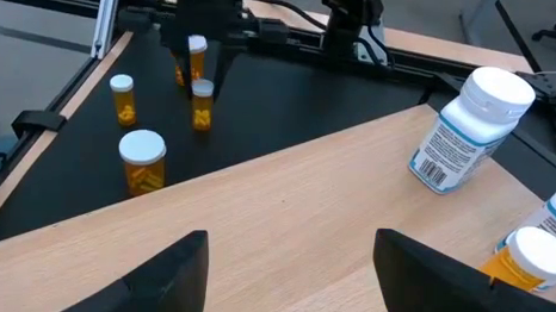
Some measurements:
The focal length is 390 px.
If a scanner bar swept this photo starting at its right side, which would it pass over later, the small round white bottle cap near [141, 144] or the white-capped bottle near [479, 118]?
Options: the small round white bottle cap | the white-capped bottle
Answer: the small round white bottle cap
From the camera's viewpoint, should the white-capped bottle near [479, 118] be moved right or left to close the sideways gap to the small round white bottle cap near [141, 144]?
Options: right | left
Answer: left
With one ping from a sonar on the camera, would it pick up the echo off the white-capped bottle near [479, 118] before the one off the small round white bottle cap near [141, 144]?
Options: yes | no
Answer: yes
